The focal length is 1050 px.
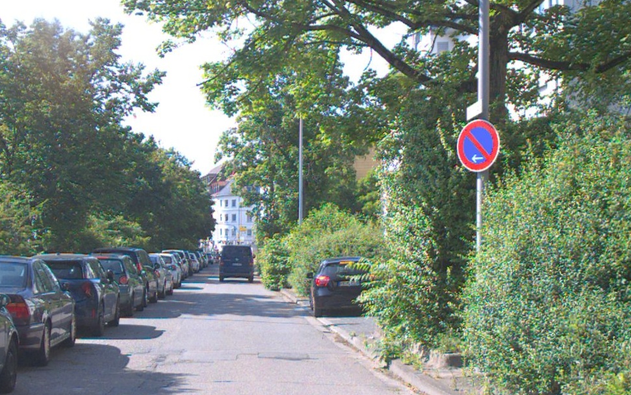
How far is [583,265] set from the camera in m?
10.2

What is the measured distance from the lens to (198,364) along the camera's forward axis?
14540mm

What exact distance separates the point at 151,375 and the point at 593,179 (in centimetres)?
600

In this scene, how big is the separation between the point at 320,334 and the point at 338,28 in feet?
19.2

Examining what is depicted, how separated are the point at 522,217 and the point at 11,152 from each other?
27.8 m

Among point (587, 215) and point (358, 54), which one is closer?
point (587, 215)

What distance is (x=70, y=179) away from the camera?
28045 millimetres

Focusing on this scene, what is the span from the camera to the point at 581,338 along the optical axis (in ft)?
30.7

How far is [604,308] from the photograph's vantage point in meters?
9.69

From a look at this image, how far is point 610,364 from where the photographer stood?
920cm

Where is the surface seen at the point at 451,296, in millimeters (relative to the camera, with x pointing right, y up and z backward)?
(1766, -1220, -13689)

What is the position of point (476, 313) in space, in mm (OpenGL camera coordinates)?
(1686, -1157, -11095)

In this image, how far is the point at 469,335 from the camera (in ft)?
36.4

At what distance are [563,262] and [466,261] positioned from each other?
3.20 meters

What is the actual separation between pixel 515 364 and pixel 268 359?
5875mm

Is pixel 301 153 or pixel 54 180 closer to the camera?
pixel 54 180

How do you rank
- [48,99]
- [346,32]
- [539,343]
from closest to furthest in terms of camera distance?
[539,343] → [346,32] → [48,99]

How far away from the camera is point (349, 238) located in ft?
115

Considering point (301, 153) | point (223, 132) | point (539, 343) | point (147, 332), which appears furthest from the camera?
point (223, 132)

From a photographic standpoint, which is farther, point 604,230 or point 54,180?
point 54,180

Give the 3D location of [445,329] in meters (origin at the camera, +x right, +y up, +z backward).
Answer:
(1.71, -1.66, -13.91)

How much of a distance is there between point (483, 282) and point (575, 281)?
3.88 feet

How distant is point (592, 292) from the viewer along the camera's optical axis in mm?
9989
